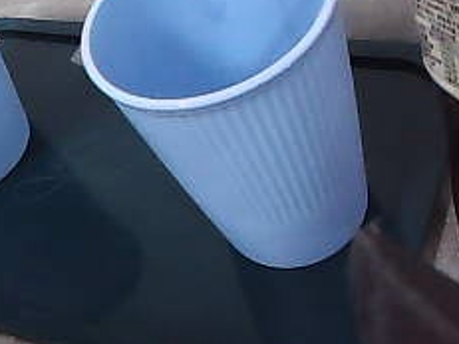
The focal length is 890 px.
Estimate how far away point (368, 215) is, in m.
0.326
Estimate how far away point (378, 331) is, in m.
0.111
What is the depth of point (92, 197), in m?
0.378
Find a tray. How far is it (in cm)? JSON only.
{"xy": [86, 257], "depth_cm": 35.9}
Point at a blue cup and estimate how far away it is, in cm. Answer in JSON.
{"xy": [213, 38], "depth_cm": 32.5}
